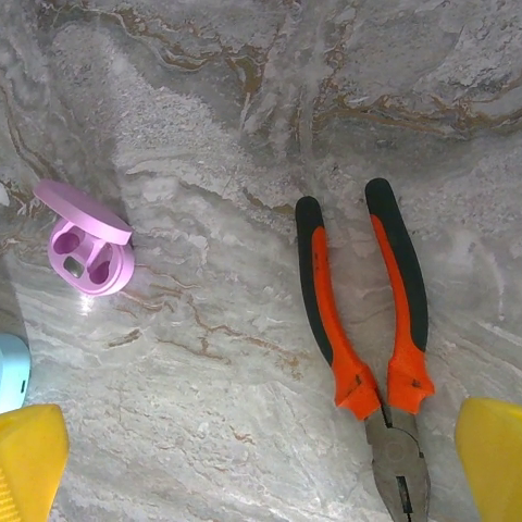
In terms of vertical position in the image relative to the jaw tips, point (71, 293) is further up.
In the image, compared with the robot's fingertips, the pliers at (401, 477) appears lower.
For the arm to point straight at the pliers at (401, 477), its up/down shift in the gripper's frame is 9.0 centimeters down.
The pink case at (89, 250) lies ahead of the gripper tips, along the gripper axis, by 15.8 centimeters.
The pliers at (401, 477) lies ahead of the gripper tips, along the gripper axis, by 5.5 centimeters.
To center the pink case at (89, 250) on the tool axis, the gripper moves 9.8 centimeters to the left and 2.8 centimeters down.
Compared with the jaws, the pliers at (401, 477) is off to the right.
